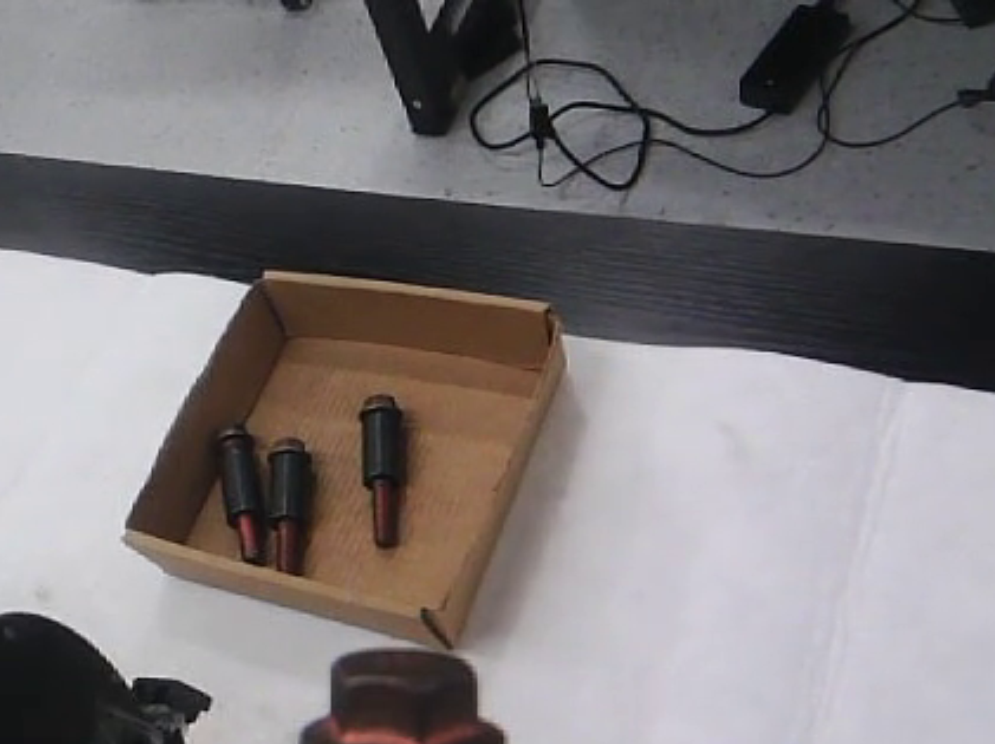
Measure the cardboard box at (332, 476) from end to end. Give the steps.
Actual span ≈ 15.9 cm
Opposite edges: (284, 602), (407, 286)
Span in pixels = √((407 − 284)² + (602 − 286)²) = 339 px
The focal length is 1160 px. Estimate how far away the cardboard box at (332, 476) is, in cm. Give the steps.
Distance from the camera = focal length × actual span / span in pixels = 1160 × 15.9 / 339 = 54.4 cm
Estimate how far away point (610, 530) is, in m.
0.491
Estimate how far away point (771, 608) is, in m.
0.454
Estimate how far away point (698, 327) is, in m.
0.532
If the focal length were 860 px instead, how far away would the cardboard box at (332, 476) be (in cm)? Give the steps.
Distance from the camera = focal length × actual span / span in pixels = 860 × 15.9 / 339 = 40.3 cm
